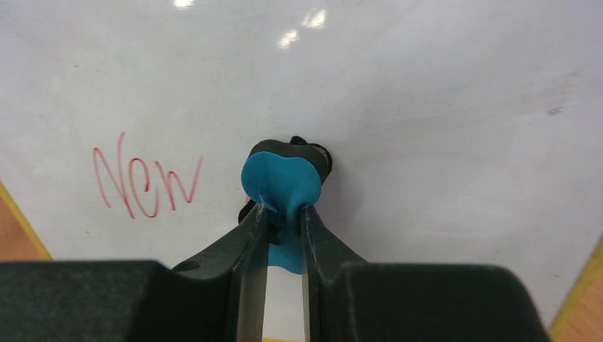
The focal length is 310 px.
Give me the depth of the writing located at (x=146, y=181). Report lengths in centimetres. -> The writing located at (x=146, y=181) sits about 17.3 centimetres away.
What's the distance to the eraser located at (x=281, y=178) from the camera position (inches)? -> The camera is 4.9 inches from the eraser located at (x=281, y=178).
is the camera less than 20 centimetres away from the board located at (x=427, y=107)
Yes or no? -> yes
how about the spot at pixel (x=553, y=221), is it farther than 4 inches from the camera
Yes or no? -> yes
